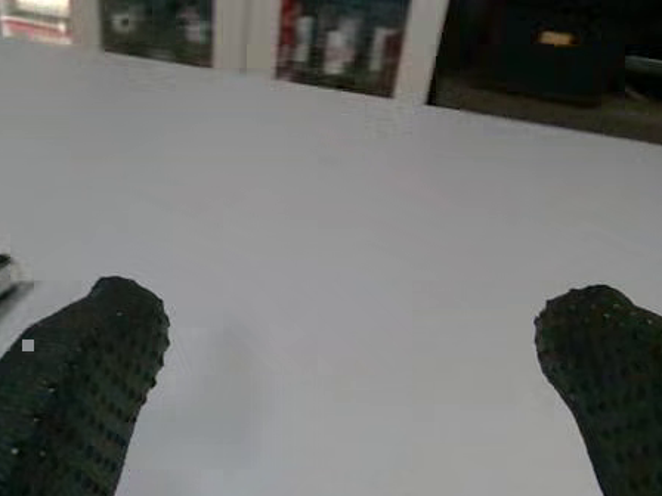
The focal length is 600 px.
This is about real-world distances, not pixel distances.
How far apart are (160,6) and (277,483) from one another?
3.423 feet

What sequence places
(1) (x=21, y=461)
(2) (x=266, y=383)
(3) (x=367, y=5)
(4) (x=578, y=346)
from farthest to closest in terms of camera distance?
(3) (x=367, y=5), (2) (x=266, y=383), (4) (x=578, y=346), (1) (x=21, y=461)

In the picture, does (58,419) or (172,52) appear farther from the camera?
(172,52)

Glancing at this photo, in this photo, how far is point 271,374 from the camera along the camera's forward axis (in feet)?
0.874

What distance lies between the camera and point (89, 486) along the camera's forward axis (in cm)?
7.3

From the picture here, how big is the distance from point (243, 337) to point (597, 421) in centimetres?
21.3

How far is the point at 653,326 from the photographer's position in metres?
0.082

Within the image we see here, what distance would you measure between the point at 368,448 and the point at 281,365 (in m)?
0.058

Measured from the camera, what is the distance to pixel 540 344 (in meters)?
0.110

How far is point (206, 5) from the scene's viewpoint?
3.457 ft

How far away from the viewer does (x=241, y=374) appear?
26.4 centimetres

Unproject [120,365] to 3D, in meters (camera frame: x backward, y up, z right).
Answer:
(-0.085, -0.017, -0.030)

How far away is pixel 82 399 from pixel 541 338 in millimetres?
77

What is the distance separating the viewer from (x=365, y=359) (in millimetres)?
283

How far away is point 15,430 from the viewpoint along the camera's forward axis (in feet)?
0.203

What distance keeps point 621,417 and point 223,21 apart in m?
1.074

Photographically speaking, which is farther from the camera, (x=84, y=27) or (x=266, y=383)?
(x=84, y=27)

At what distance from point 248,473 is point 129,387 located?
0.479ft

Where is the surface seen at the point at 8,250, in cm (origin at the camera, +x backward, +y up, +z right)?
(-32.3, -0.1, -17.7)

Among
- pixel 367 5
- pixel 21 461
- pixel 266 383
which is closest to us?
pixel 21 461

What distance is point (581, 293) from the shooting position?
0.100 m

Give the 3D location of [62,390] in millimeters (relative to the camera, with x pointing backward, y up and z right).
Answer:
(-68, -17, -31)
